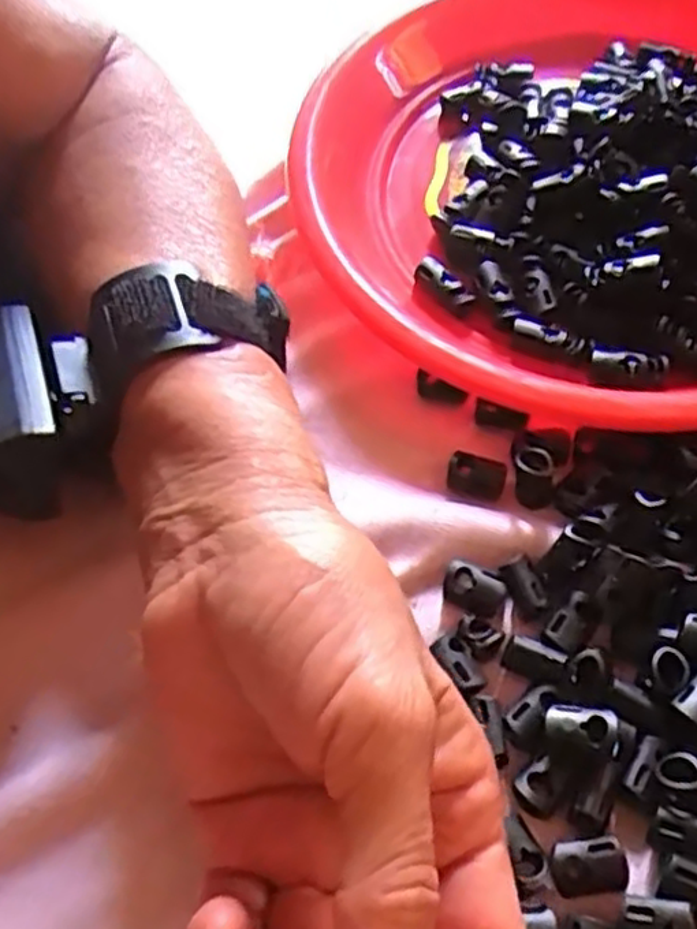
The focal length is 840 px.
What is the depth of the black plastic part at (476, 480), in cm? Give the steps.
Edge pixels: (447, 470), (504, 486)
Actual size ≈ 2.1 cm
Size in pixels = √((504 − 447)² + (486 − 470)²) = 59 px
Distance from the camera = focal length × actual size ÷ size in pixels = 840 × 2.1 ÷ 59 = 29.9 cm
